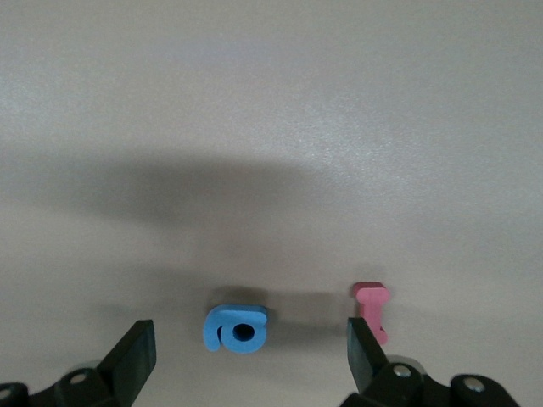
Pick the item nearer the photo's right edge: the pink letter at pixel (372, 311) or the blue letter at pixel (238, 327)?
the pink letter
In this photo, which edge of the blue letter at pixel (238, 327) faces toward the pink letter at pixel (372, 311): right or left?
right
